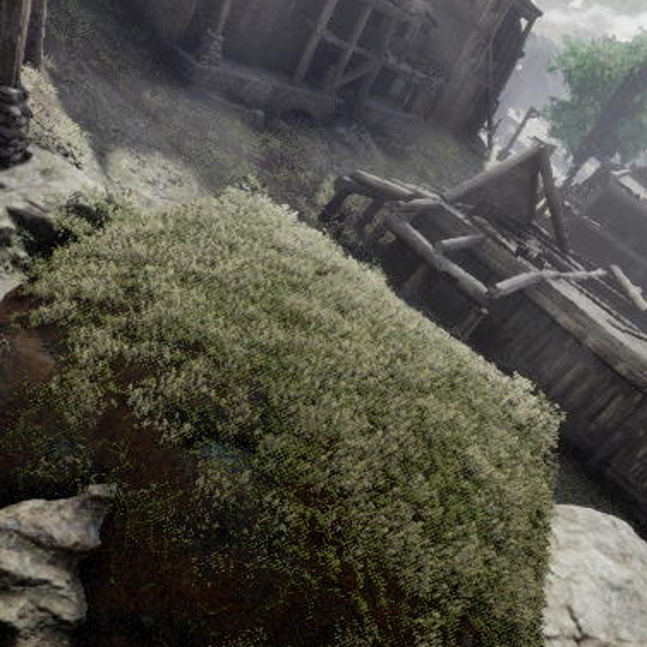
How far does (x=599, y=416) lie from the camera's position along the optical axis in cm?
1631

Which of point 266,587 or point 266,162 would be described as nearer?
point 266,587

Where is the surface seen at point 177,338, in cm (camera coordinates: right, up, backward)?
(-193, -19, -732)

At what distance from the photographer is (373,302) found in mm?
9819

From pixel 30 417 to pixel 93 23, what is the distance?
1993 cm

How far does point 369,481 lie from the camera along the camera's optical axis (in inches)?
281

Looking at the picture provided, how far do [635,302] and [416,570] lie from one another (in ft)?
61.3

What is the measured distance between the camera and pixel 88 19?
749 inches

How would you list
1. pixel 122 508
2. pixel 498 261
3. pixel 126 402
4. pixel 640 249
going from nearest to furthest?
pixel 122 508 → pixel 126 402 → pixel 498 261 → pixel 640 249

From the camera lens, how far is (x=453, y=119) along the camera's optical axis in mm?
37730

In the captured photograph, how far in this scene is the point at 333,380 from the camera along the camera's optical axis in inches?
315

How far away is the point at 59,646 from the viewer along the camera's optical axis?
212 inches

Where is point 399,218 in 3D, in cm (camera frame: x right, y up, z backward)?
(250, 350, -1800)

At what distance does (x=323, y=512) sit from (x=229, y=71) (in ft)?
66.5

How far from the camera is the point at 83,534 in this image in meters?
5.79

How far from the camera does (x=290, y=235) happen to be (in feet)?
33.4

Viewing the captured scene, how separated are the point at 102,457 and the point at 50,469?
0.52m

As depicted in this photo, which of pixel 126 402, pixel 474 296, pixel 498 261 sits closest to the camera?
pixel 126 402

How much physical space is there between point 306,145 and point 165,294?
18553 millimetres

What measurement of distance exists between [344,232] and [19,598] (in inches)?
674

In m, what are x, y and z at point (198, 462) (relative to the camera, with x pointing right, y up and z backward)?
(-1.45, -1.59, -6.45)

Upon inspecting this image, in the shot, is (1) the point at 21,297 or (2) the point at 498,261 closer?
(1) the point at 21,297

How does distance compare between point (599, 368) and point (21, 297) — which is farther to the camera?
point (599, 368)
